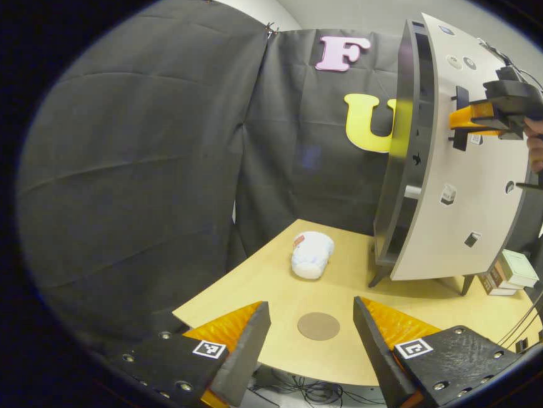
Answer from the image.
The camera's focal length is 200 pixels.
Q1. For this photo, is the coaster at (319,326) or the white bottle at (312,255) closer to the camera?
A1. The closer one is the coaster.

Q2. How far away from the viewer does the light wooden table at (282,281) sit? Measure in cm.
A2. Close to 56 cm.

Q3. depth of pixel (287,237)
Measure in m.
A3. Approximately 0.86 m.

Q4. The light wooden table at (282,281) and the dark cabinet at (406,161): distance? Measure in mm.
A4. That's roughly 508 mm.

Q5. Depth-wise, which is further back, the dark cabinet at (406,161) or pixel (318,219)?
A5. Farther: pixel (318,219)

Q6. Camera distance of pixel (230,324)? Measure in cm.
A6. 11 cm.

